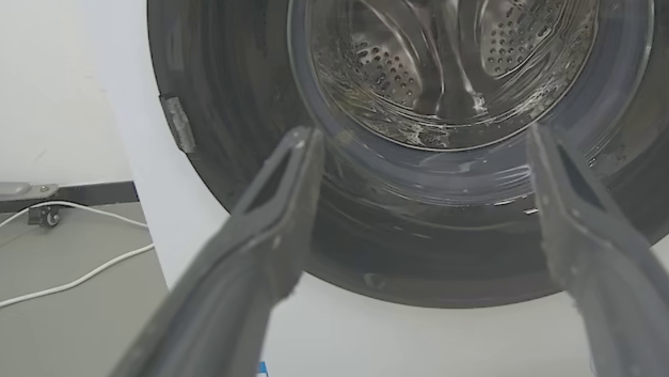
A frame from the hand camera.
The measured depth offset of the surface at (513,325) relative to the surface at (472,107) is 3 inches.
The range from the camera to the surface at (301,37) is 17 inches.
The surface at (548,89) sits 19 inches from the camera.
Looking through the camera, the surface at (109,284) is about 41 inches away.
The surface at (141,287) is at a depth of 40 inches.
